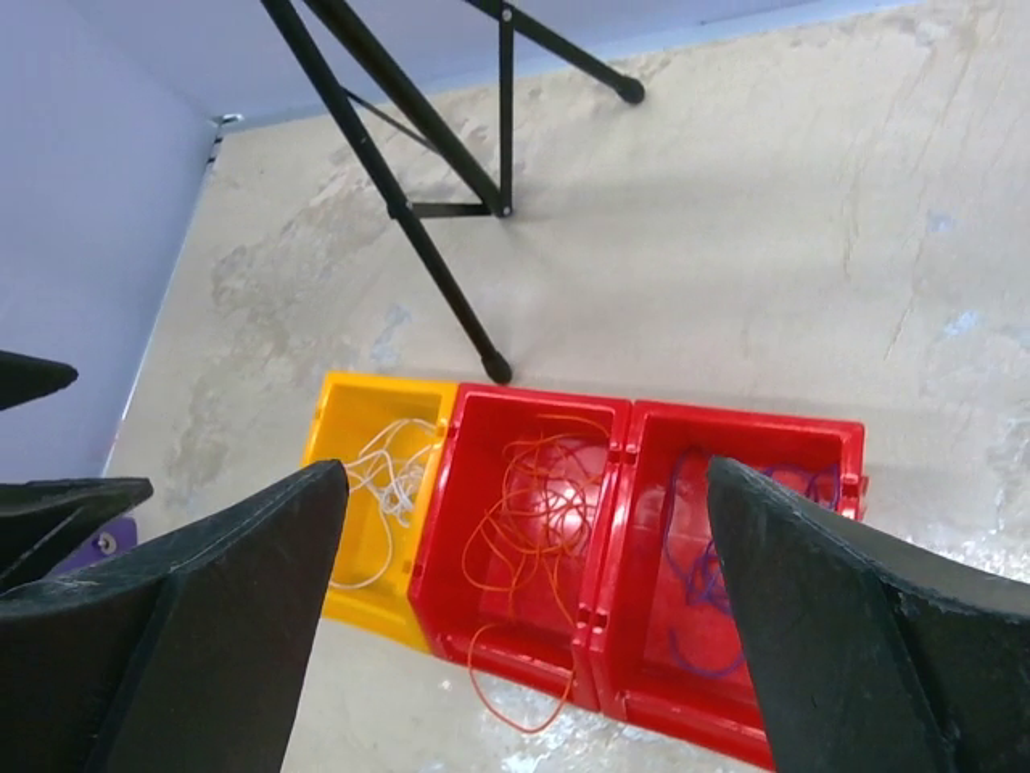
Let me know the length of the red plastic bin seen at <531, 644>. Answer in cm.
17.7
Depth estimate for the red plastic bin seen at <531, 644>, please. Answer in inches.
15.8
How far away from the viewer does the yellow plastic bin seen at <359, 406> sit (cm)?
49.2
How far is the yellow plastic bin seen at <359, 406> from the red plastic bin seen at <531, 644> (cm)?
22.0
